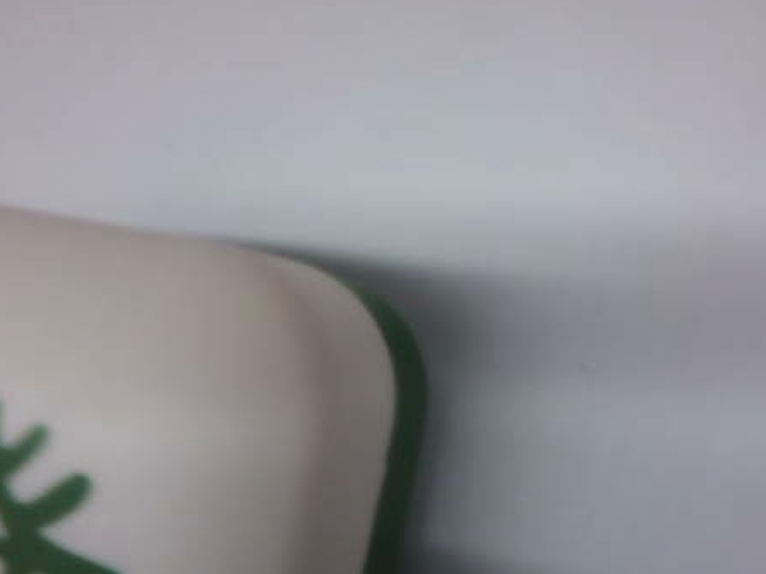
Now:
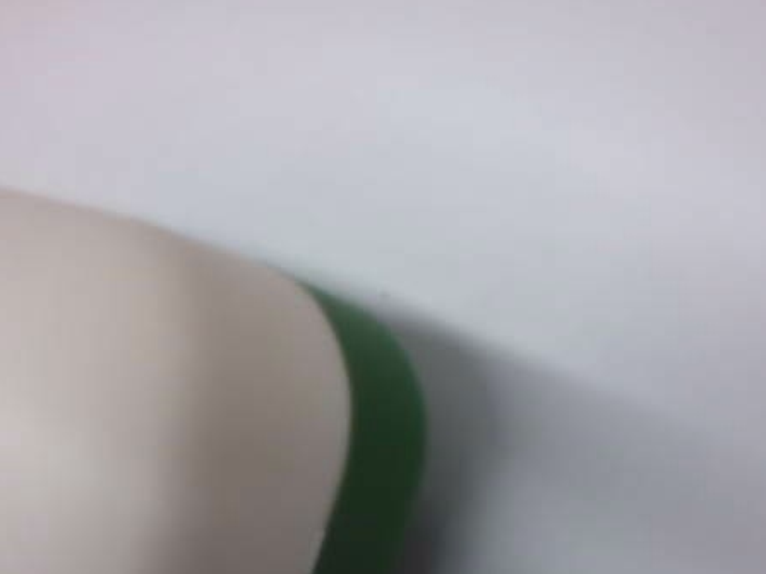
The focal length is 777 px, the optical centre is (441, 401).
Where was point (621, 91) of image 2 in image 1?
out of view
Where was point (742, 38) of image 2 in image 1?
out of view
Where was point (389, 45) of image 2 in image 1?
out of view
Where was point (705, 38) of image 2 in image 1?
out of view
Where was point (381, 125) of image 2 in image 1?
out of view
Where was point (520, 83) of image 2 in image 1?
out of view
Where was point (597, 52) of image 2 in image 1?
out of view
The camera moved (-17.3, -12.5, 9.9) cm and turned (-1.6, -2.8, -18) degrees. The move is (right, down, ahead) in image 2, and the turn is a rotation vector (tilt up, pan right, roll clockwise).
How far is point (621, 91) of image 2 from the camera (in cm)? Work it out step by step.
In image 1: out of view, so can't triangulate
Estimated depth ≈ 12.6 cm
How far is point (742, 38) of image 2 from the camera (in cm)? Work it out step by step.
In image 1: out of view, so can't triangulate
Estimated depth ≈ 12.0 cm
